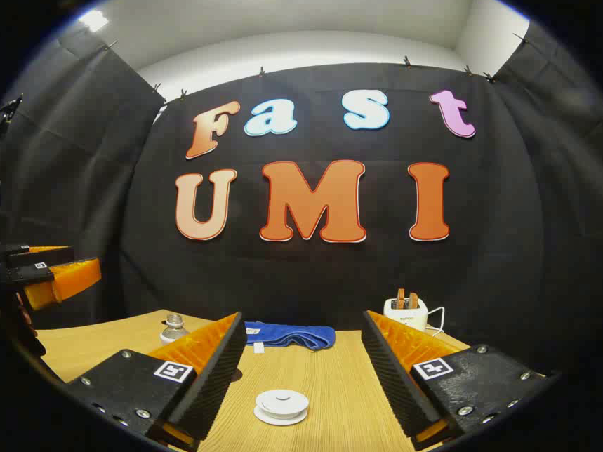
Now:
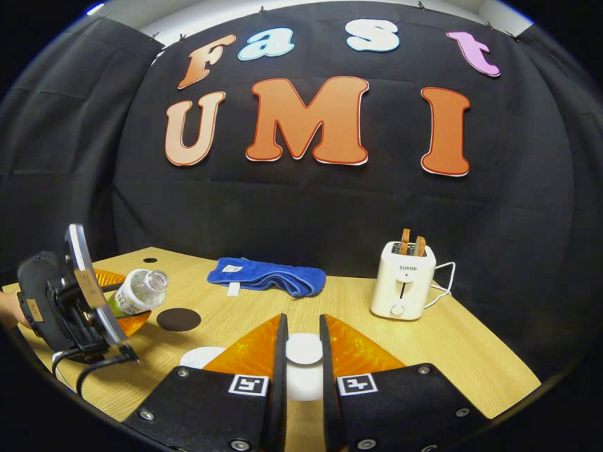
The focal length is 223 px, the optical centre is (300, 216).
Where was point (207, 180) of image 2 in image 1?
[221, 254]
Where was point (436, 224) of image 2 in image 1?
[425, 279]
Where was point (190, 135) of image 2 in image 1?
[203, 211]
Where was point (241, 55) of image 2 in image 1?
[247, 129]
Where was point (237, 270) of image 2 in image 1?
[257, 332]
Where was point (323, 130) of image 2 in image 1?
[327, 213]
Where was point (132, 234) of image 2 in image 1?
[141, 297]
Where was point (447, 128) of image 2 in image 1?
[430, 199]
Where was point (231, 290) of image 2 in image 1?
[256, 348]
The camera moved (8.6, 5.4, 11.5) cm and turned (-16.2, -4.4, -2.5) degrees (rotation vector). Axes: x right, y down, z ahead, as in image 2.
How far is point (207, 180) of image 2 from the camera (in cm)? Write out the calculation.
Match in image 1: (221, 254)
Lens distortion: too large to triangulate
Depth by eye ≈ 70.9 cm
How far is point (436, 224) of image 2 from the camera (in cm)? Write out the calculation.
Match in image 1: (425, 279)
Lens distortion: too large to triangulate
Depth by eye ≈ 54.3 cm
